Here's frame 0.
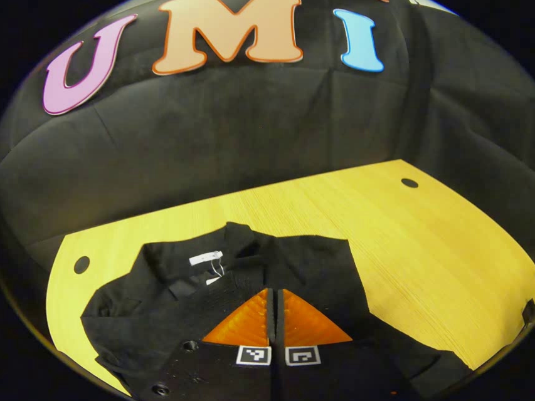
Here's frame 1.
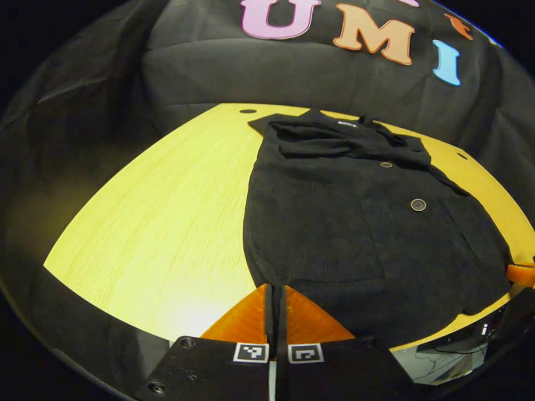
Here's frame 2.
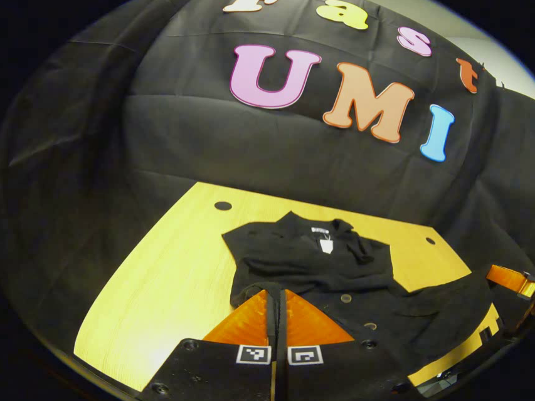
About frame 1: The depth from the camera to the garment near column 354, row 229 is 7 in.
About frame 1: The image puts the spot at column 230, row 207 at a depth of 8 in.
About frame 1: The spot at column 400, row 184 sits 10 in from the camera.
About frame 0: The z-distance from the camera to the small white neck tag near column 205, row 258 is 11 in.
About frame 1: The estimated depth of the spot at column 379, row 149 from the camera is 12 in.
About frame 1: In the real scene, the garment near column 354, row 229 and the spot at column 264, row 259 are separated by 4 in, point to point.
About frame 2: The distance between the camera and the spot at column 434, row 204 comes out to 26 in.
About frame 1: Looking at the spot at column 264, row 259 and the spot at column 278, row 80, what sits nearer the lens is the spot at column 264, row 259.
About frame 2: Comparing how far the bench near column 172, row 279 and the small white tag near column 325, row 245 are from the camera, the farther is the small white tag.
